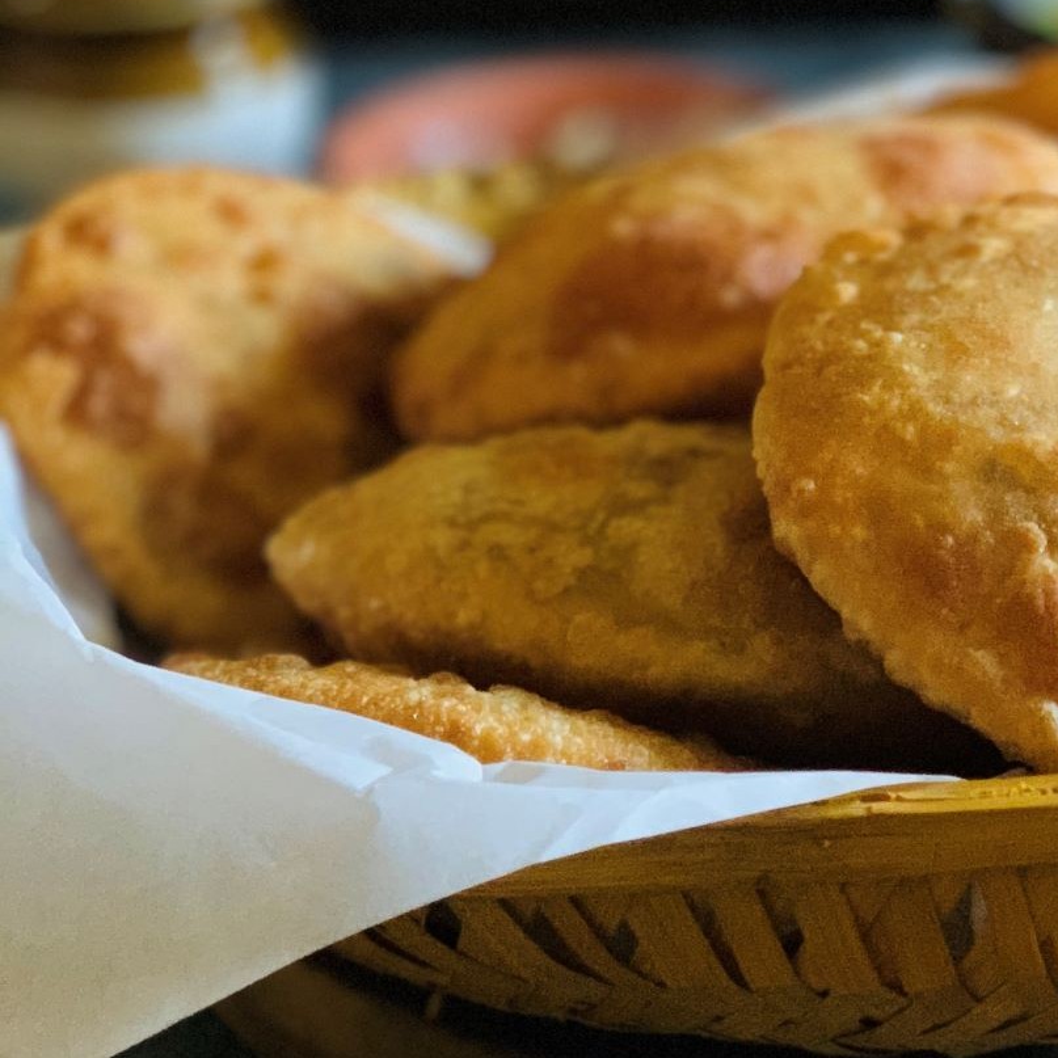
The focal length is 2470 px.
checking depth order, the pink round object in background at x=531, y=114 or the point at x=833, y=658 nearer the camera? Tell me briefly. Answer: Pretty sure it's the point at x=833, y=658.
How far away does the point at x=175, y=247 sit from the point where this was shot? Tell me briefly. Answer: The depth is 18.1 inches.
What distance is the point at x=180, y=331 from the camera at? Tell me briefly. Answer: The depth is 17.7 inches.
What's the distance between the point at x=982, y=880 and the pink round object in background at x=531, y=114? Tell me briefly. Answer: That's roughly 16.6 inches.
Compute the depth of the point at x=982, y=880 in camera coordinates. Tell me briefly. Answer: 14.0 inches, roughly.
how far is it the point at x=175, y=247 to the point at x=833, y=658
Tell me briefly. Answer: Looks like 6.3 inches.
